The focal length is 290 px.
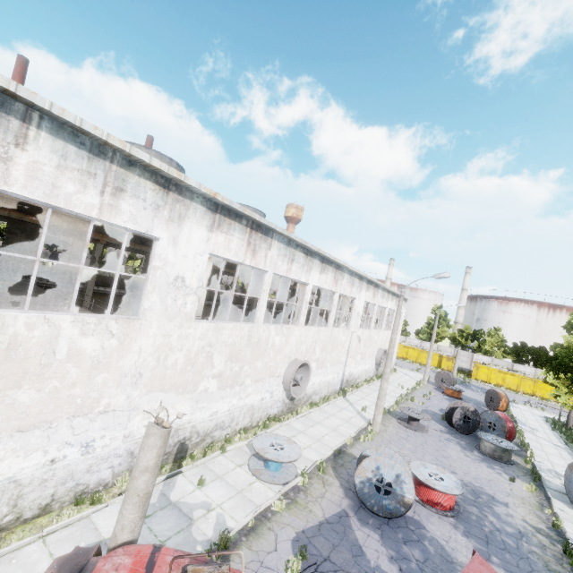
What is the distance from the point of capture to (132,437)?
9336 millimetres

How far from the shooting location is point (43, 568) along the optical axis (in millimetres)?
6379

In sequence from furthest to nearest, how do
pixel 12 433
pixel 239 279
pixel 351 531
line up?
1. pixel 239 279
2. pixel 351 531
3. pixel 12 433

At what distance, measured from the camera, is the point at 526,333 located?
72.8m

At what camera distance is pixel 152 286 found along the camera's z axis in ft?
29.9

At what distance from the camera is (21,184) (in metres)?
6.27

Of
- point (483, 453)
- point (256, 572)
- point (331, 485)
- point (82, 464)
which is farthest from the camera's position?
point (483, 453)

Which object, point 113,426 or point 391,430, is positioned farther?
point 391,430

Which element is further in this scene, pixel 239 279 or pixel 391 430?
pixel 239 279

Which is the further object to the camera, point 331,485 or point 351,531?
point 331,485

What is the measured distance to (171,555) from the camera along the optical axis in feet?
13.4

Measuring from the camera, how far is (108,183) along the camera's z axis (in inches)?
301

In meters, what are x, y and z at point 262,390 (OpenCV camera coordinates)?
(-1.24, 5.43, 14.91)

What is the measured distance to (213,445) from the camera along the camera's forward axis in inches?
471

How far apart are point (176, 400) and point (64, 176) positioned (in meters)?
7.87

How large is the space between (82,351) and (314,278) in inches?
487

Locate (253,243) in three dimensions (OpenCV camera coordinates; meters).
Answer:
(-1.44, -1.91, 12.61)

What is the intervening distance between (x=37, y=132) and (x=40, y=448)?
25.2ft

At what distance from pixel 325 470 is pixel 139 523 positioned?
9.84 m

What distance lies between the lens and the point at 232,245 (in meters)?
11.6

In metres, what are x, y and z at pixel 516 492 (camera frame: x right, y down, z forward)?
(11.14, 10.01, 13.90)

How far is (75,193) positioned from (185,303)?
4.57 metres

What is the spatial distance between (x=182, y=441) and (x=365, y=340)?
20.1 metres
